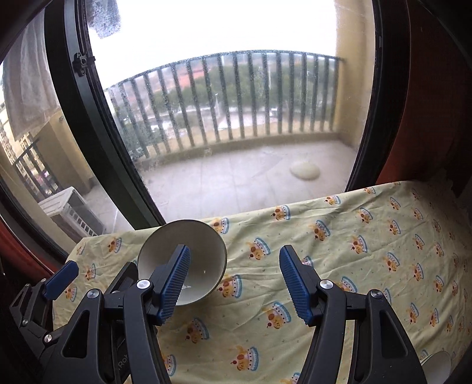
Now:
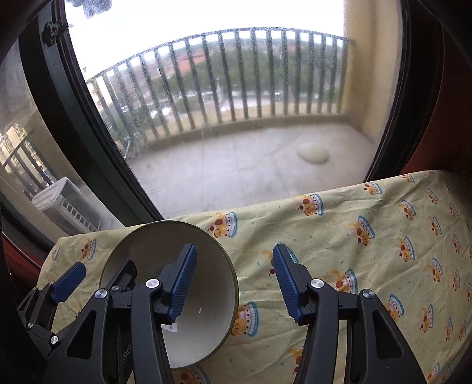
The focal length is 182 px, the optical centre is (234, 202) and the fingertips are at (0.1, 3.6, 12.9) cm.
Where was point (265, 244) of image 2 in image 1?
[247, 238]
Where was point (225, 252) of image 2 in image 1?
[224, 242]
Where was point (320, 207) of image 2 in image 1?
[288, 214]
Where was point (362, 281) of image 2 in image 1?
[317, 264]
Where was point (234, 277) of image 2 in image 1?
[226, 260]
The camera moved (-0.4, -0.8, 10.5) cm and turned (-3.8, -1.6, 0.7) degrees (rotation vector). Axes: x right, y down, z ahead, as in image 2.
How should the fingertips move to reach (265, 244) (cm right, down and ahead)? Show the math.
Same point in image 1: (247, 238)
Lens distortion: small
Corrected for the turn = (247, 238) rotated by (3.8, 1.6, -0.7) degrees = (252, 225)
Parallax in y = 225 - 244 = -19 px
Pixels from centre = 225 - 202 = 23 px
Depth = (focal length × move down - pixels from centre × move ahead) / parallax = (182 × (-0.8) - 23 × 10.5) / (-19) = (-145.6 - 241.5) / (-19) = -387.1 / (-19) = 20.4 cm
Right of the camera = (x - centre x) × depth / focal length = (265 - 234) × 20.4 / 182 = 3.5 cm
Down from the camera = (y - centre y) × depth / focal length = (244 - 202) × 20.4 / 182 = 4.7 cm
From the fingertips = (right, down, depth) - fingertips = (3.5, 4.7, 20.4) - (0.1, 3.6, 12.9) = (3.4, 1.1, 7.5) cm
Is that point where the fingertips would close? no
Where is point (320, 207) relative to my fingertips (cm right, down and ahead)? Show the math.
Same point in image 1: (288, 214)
Lens distortion: too large to triangulate
Depth by eye ≈ 22.1 cm
Right of the camera ≈ 11.3 cm
Down from the camera ≈ 0.7 cm
From the fingertips = (right, down, depth) - fingertips = (11.3, 0.7, 22.1) - (0.1, 3.6, 12.9) = (11.2, -2.9, 9.2) cm
Is that point where the fingertips would close? no
